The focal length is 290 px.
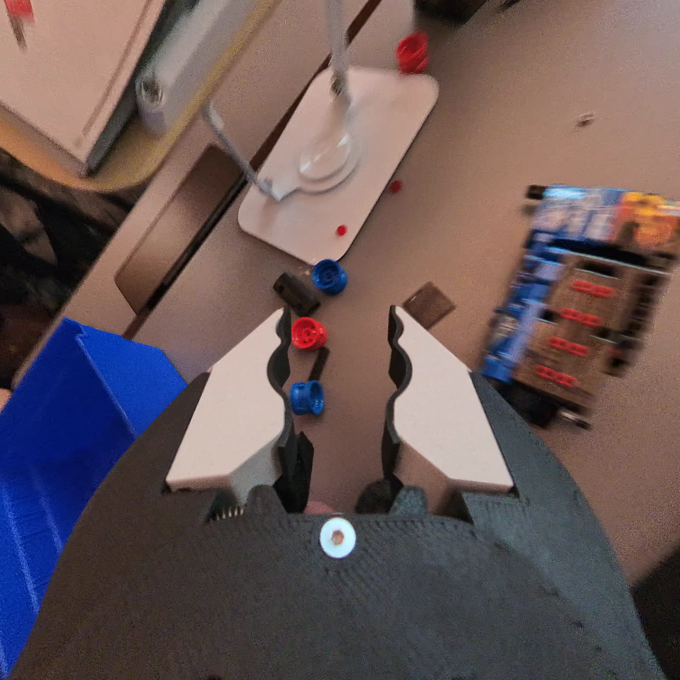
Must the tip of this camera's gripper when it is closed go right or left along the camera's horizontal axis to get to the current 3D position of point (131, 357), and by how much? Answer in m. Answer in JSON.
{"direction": "left", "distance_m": 0.220}

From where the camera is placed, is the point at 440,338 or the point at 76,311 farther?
the point at 76,311

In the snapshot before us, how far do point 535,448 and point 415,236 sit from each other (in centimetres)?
24.0

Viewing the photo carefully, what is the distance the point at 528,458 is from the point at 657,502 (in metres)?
0.205

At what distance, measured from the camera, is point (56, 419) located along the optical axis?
1.075 ft

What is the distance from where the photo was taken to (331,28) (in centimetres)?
25.5

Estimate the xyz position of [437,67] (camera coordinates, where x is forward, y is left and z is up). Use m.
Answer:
(0.298, -0.101, 0.285)

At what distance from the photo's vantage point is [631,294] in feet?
0.503

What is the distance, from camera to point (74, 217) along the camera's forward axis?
150.7 centimetres

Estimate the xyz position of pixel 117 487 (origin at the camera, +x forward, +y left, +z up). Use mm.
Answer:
(60, 47, -31)

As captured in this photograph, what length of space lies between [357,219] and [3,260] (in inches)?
87.73

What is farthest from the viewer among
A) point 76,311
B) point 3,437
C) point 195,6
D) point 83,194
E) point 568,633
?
point 83,194

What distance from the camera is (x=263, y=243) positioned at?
340 millimetres

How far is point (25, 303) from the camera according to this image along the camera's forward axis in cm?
159.4

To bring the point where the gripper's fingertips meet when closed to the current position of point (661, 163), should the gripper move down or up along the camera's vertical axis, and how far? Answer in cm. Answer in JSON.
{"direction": "up", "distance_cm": 11.5}

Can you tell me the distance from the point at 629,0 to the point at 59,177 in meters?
0.456

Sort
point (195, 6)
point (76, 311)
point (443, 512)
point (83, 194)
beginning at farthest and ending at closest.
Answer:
point (83, 194) > point (76, 311) > point (195, 6) > point (443, 512)

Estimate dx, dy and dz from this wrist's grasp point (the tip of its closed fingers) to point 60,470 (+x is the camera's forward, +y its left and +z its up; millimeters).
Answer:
(201, 347, -177)

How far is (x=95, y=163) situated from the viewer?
16.8 centimetres

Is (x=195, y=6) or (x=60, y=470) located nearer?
(x=195, y=6)

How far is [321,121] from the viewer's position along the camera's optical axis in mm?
335

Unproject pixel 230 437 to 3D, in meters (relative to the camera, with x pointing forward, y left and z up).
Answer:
(0.071, 0.027, -0.024)

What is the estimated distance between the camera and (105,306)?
1.414 ft

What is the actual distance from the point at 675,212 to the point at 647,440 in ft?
0.456

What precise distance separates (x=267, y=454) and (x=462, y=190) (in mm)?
286

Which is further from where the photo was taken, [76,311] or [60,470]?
[76,311]

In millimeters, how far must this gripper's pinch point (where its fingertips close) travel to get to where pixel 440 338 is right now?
128
